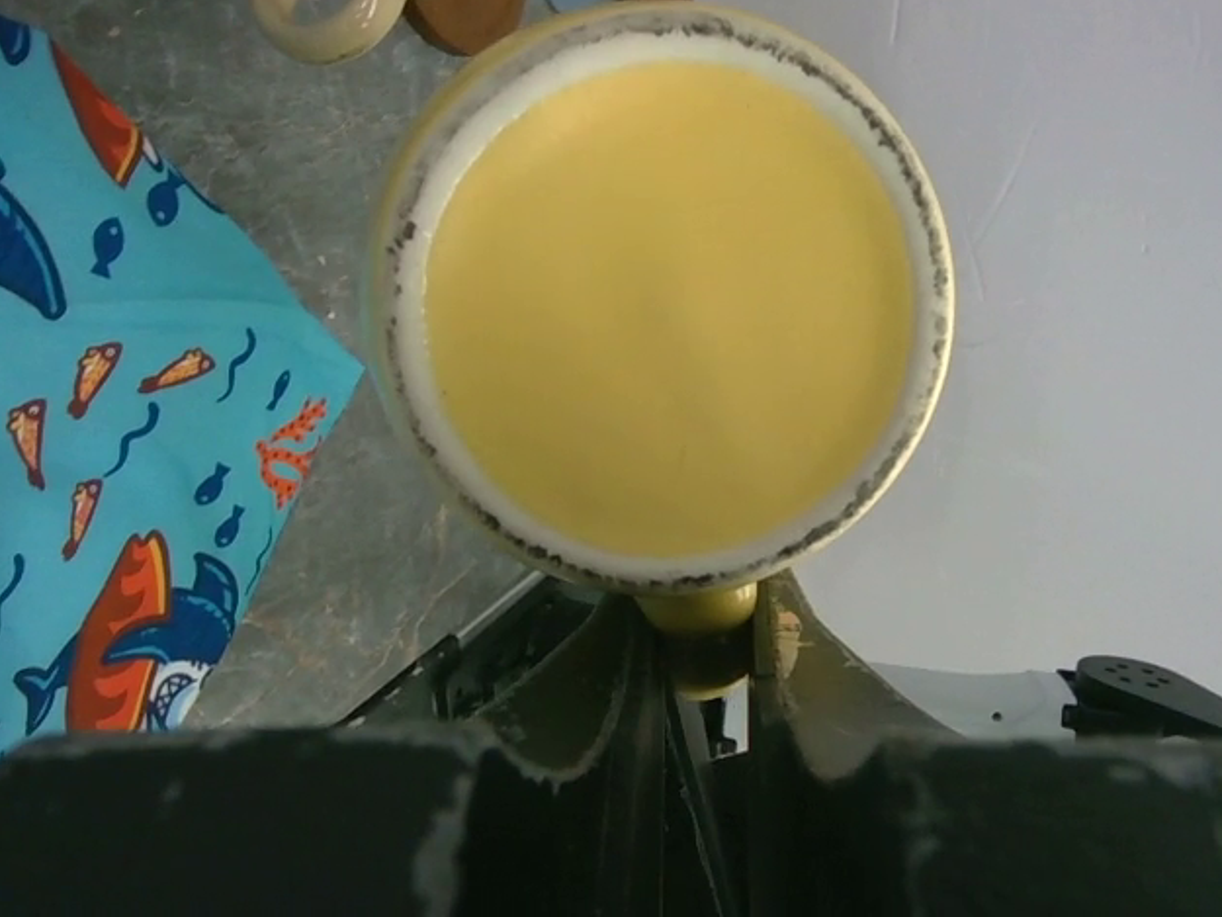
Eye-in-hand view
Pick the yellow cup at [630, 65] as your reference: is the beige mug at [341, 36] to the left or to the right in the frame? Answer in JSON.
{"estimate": "left"}
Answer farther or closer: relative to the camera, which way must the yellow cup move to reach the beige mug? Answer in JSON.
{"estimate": "farther"}
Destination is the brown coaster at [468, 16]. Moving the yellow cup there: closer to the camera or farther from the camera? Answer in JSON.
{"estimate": "farther"}
